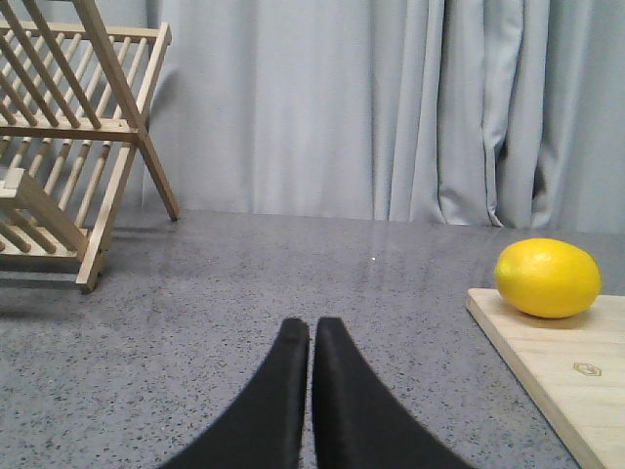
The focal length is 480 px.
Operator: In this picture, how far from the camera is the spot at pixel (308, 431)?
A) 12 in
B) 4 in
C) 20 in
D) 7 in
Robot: B
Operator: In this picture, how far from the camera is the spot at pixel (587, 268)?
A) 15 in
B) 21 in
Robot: A
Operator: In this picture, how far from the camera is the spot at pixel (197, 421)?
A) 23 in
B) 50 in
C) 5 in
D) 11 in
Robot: D
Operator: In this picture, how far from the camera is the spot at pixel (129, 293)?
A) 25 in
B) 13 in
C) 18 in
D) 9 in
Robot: C
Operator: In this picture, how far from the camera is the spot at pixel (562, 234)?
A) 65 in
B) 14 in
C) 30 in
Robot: C
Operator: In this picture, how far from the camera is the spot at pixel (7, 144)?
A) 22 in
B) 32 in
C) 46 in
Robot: A
